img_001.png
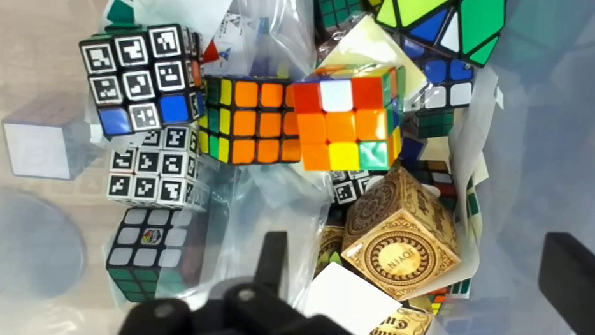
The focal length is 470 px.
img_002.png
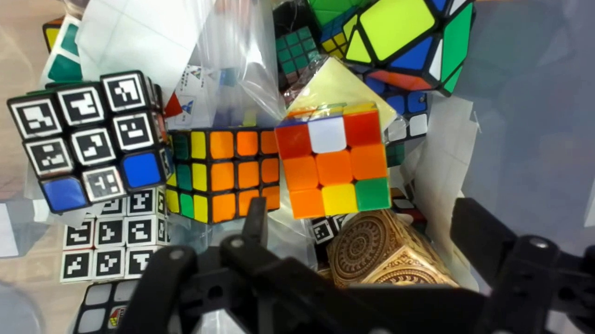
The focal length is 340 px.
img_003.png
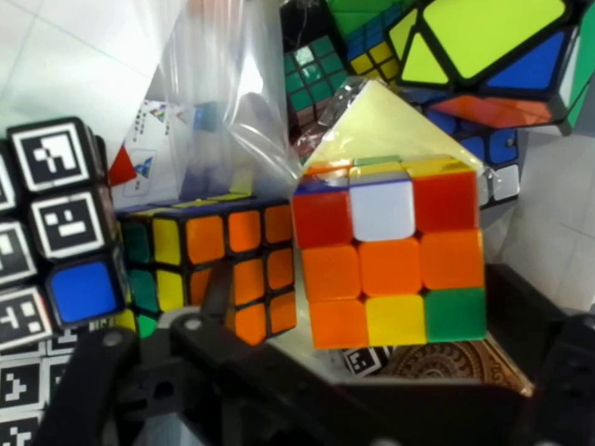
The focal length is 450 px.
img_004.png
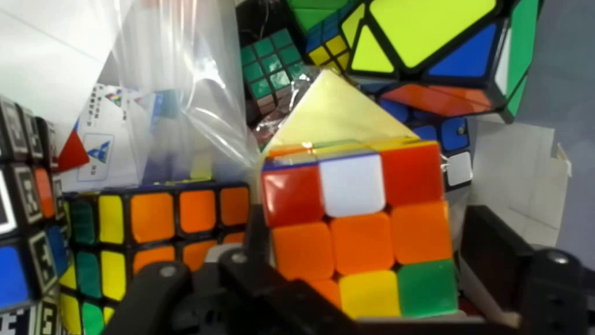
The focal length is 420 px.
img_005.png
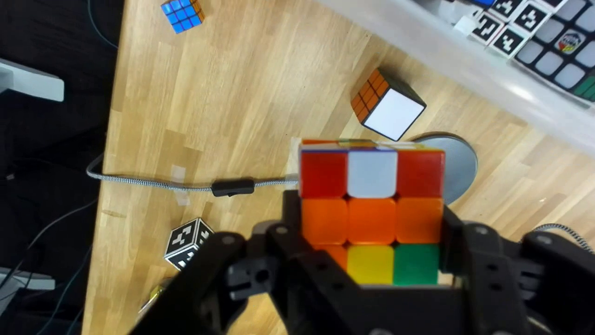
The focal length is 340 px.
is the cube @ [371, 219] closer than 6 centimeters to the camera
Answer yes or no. no
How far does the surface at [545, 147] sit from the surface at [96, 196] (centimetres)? 144.0 centimeters
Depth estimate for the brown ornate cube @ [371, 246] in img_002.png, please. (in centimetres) 22.8 centimeters
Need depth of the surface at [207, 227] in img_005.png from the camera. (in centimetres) 51.4 centimeters
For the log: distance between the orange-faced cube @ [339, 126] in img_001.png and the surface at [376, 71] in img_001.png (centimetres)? 4.0 centimeters
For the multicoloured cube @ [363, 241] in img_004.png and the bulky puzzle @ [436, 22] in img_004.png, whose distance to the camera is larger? the bulky puzzle
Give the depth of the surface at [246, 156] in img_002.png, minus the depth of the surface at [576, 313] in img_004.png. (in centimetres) 11.2 centimeters
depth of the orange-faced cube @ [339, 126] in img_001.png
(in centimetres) 28.3 centimeters
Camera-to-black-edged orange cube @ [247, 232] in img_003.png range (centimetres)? 15.8 centimeters
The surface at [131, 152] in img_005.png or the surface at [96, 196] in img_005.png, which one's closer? the surface at [131, 152] in img_005.png
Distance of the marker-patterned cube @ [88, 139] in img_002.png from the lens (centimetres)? 15.2 centimeters
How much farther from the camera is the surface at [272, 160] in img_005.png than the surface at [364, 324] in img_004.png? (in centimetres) 38.2 centimeters
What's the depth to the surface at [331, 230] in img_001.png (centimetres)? 33.7 centimeters
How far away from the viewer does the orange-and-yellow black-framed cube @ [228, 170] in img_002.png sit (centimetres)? 19.4 centimeters
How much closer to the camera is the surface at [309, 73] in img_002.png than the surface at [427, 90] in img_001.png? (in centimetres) 9.0 centimeters
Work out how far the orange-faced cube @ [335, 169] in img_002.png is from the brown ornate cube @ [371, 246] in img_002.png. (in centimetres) 7.1 centimeters
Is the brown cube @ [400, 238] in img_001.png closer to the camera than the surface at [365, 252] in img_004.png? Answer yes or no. no
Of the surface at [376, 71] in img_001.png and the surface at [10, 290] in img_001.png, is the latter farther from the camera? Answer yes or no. no
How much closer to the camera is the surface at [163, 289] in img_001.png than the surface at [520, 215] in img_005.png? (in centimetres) 26.9 centimeters
